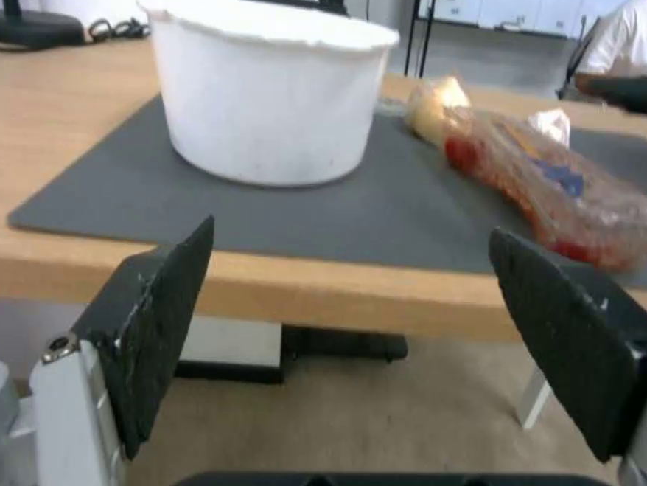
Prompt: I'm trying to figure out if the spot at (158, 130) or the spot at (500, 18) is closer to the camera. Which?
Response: The spot at (158, 130).

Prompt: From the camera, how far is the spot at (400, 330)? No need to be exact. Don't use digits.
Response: Two hundred thirty-one millimetres.

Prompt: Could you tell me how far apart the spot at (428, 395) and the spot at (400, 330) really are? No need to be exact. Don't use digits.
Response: One thousand one hundred twenty-three millimetres.

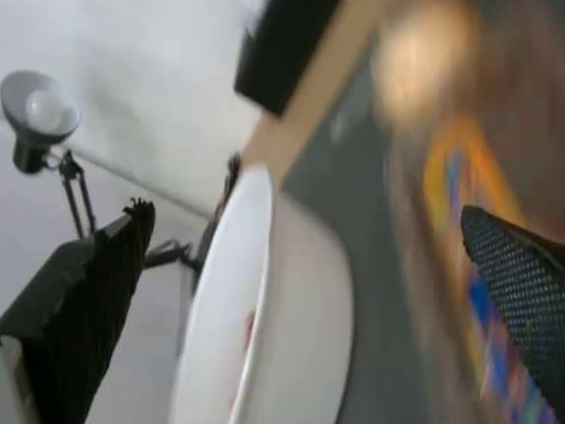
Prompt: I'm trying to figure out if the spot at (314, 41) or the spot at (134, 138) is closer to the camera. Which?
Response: The spot at (314, 41).

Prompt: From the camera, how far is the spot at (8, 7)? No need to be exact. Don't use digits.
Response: Seven hundred eighteen millimetres.

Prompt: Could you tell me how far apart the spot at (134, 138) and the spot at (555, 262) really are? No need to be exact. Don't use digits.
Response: Nine hundred thirty-two millimetres.

